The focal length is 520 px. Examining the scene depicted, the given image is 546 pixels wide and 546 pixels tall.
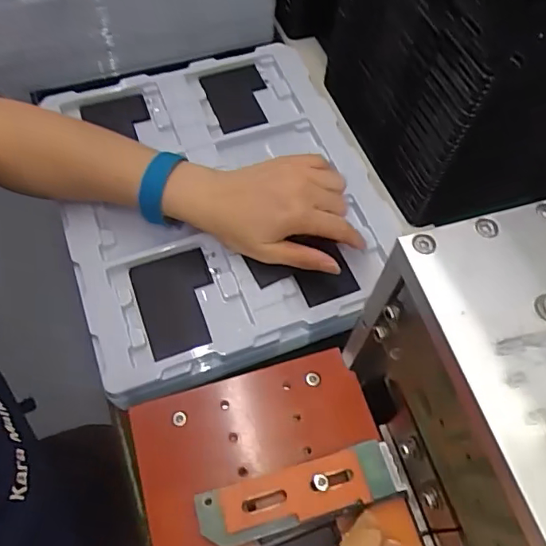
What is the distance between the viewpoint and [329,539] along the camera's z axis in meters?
0.284

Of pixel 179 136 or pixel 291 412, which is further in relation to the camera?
pixel 179 136

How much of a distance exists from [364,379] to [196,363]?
140 millimetres

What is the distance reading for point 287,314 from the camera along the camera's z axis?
0.424 metres

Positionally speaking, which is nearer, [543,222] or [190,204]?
[543,222]

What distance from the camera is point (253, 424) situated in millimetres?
319

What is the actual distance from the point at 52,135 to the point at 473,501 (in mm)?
384

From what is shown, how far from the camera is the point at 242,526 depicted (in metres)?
0.279

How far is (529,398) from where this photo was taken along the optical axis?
0.189 m

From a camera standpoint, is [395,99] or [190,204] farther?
[395,99]

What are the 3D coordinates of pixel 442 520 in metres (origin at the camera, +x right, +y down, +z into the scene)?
(0.088, 0.129, 0.272)

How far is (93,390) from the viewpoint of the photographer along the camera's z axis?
1.406 feet

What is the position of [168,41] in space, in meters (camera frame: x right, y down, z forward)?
(-0.118, -0.261, 0.591)

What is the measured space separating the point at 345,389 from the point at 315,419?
0.026 m

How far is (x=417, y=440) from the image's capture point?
272 millimetres

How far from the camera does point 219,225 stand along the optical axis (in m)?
0.433

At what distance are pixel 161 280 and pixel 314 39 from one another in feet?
1.235

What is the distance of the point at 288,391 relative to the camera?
1.075 feet

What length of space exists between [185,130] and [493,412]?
424 millimetres

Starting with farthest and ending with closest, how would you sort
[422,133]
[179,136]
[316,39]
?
[316,39]
[179,136]
[422,133]

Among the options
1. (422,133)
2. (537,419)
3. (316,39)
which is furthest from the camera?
(316,39)

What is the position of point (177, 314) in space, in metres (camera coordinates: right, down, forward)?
(-0.080, 0.035, 0.439)

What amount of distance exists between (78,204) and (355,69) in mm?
327
